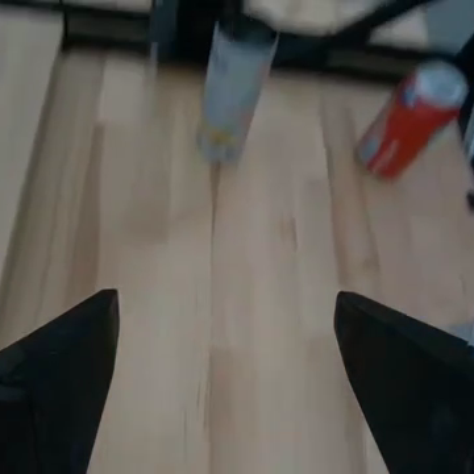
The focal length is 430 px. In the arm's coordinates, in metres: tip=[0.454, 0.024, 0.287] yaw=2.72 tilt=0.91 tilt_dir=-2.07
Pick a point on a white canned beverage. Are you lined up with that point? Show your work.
White canned beverage: at (244, 44)
Going straight down, the gripper lands at: (175, 445)
Gap right in the image ≈ 0.039 m
Gap up in the image ≈ 0.290 m
Image right, in the arm's axes = (cos(yaw), sin(yaw)) = (cos(2.72), sin(2.72)) = (-0.912, 0.409)
Image up, in the arm's axes = (-sin(yaw), cos(yaw)) = (-0.409, -0.912)
Move = gap right × image right + gap up × image up = 0.039 × (-0.912, 0.409) + 0.290 × (-0.409, -0.912) = (-0.154, -0.249) m
New position = tip + move = (0.454, 0.024) + (-0.154, -0.249) = (0.300, -0.225) m
Distance to move = √((-0.154)² + (-0.249)²) = 0.293 m
Lined up (within 0.02 m)? 0.293 ≥ 0.02, so no
